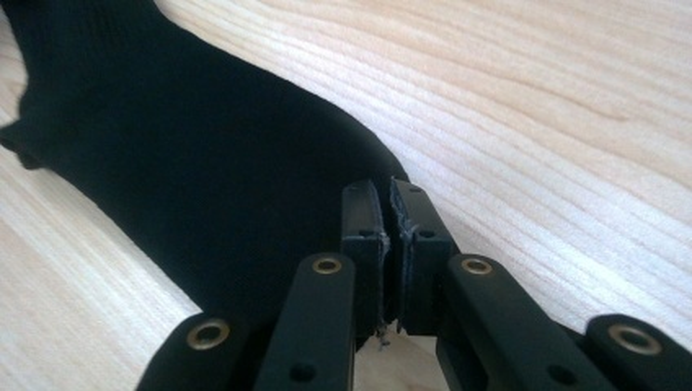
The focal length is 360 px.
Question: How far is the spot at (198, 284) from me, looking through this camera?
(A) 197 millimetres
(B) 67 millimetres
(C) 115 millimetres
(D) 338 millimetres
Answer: (C) 115 millimetres

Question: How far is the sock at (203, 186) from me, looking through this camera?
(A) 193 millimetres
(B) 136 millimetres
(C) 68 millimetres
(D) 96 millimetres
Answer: (B) 136 millimetres

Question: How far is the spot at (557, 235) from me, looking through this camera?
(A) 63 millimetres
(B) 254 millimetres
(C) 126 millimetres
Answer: (C) 126 millimetres

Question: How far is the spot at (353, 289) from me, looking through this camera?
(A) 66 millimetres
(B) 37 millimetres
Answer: (A) 66 millimetres

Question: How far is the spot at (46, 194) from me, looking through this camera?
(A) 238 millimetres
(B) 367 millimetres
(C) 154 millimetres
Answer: (C) 154 millimetres

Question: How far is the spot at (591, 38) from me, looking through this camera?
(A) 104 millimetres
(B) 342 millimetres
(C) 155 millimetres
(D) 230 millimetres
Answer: (C) 155 millimetres

